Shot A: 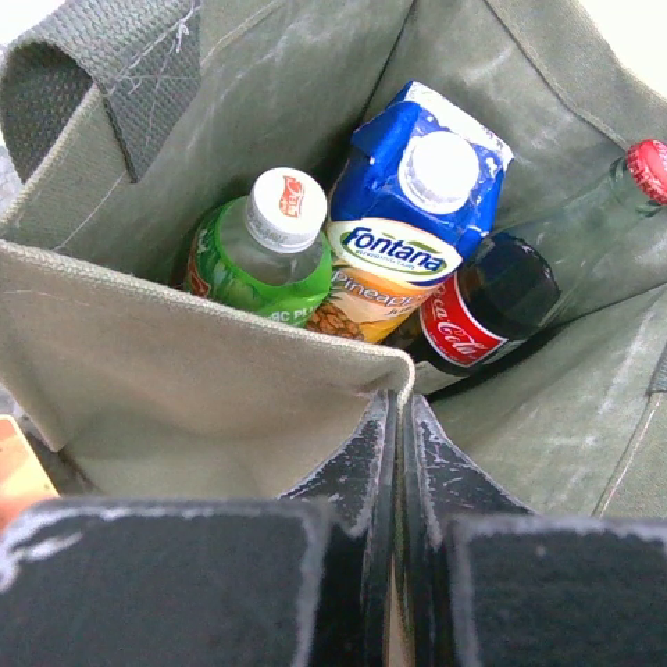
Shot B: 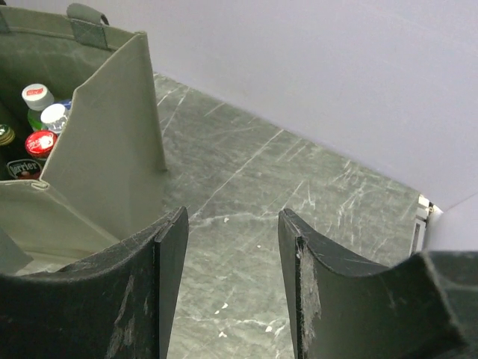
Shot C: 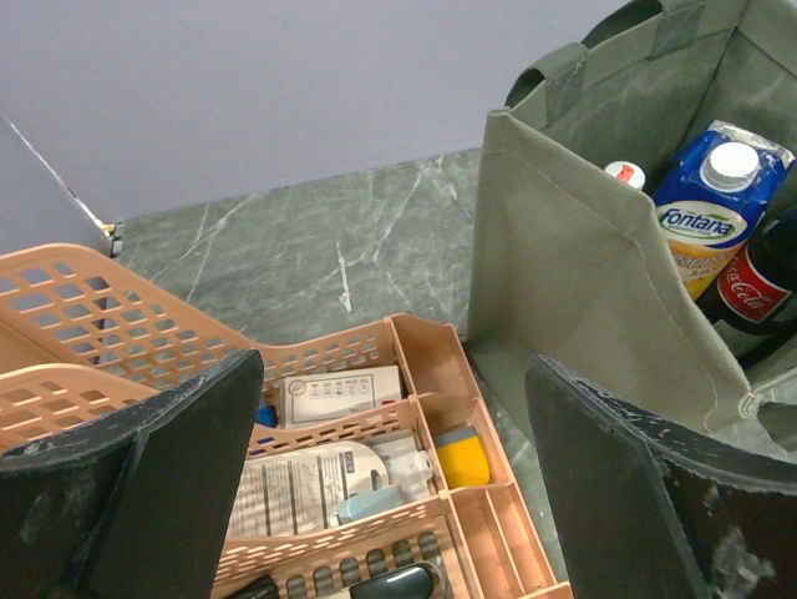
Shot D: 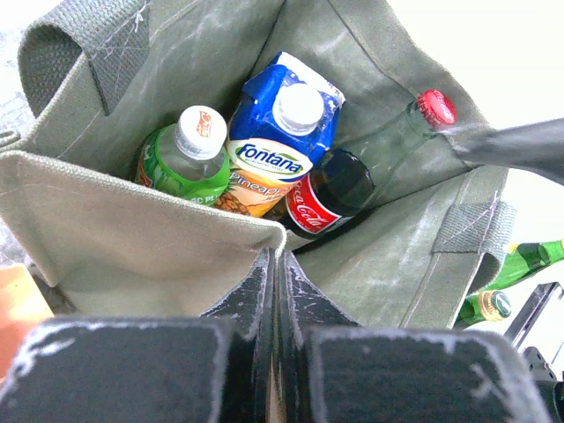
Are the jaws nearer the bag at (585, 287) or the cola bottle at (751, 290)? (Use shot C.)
The bag.

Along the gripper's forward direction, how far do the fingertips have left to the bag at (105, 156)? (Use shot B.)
14.0 cm ahead.

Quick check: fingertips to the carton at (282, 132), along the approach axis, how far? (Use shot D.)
Around 11.1 cm forward.

